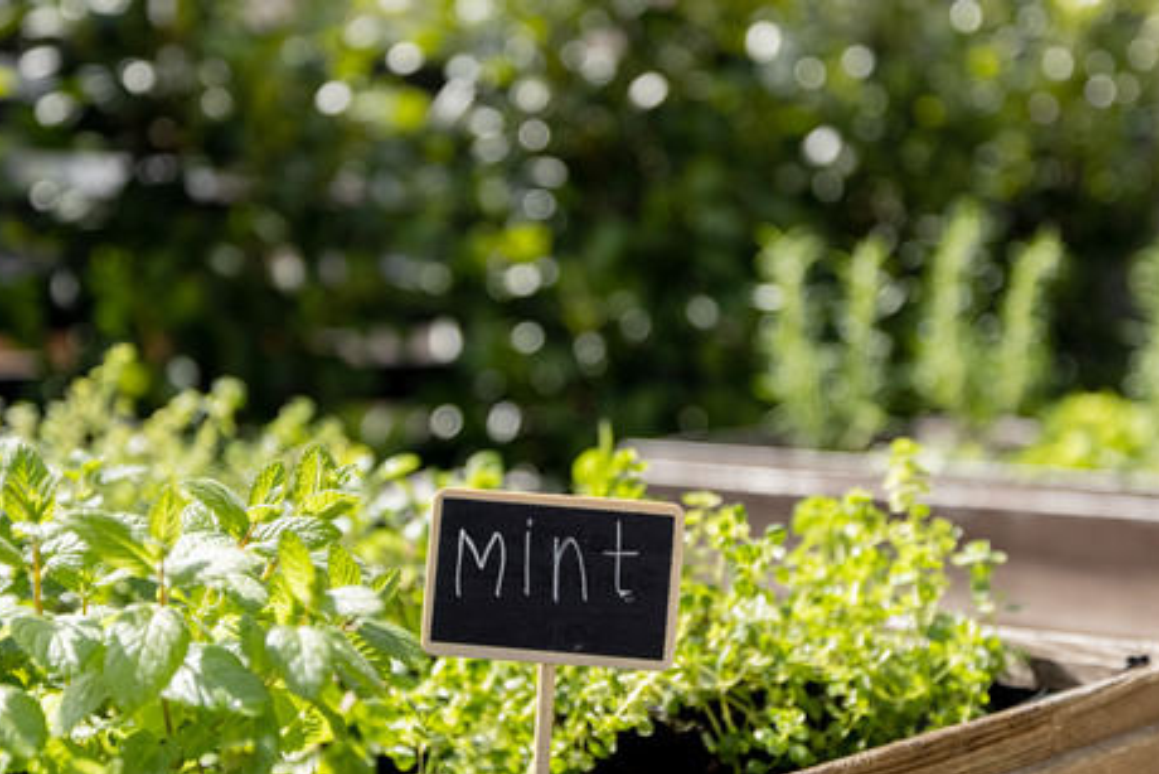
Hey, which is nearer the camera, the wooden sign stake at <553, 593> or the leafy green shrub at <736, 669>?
the wooden sign stake
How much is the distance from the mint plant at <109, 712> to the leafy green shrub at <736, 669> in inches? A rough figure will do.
12 inches
